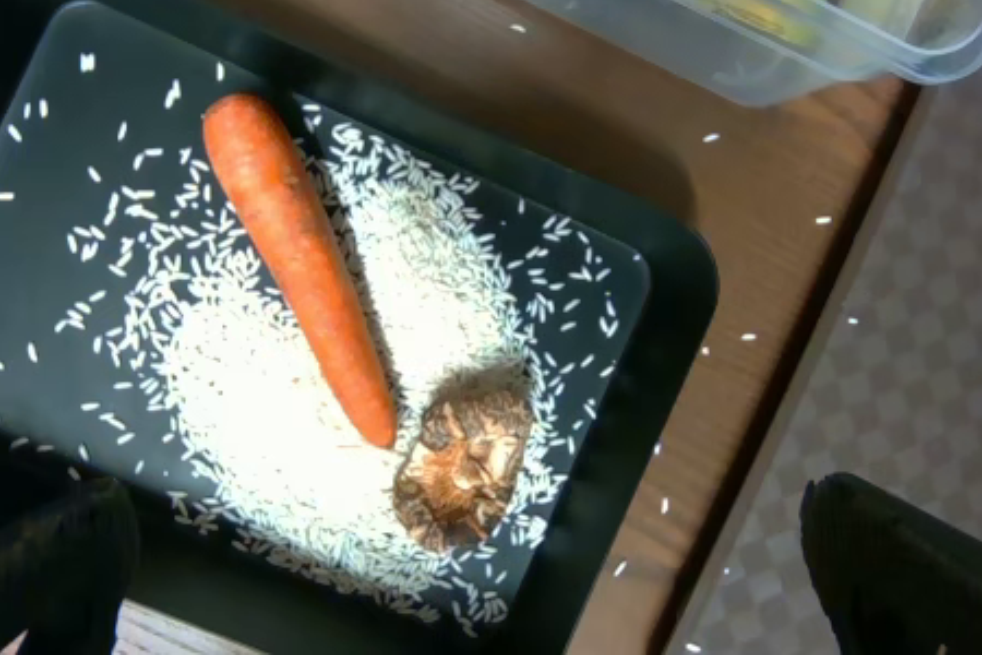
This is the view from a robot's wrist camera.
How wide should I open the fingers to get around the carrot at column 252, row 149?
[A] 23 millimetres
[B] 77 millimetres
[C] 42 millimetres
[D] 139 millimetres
A
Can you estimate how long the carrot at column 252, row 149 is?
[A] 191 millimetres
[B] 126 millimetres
B
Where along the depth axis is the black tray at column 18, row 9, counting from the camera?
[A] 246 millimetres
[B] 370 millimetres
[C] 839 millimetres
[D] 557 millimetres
A
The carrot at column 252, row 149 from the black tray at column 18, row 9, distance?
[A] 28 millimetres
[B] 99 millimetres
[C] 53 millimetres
B
